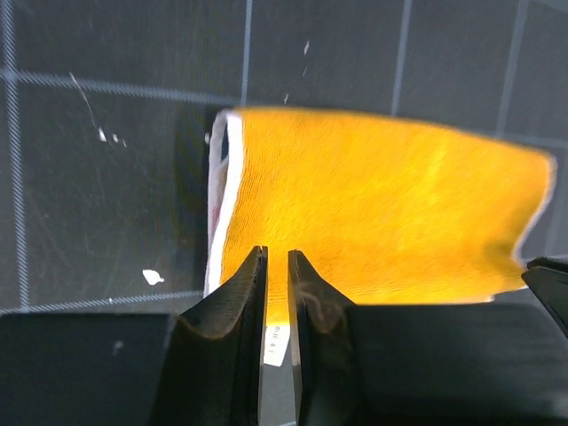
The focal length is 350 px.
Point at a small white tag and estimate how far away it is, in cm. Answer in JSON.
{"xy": [275, 344], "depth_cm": 21.6}
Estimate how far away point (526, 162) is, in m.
0.258
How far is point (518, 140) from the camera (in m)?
0.289
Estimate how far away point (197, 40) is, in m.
0.175
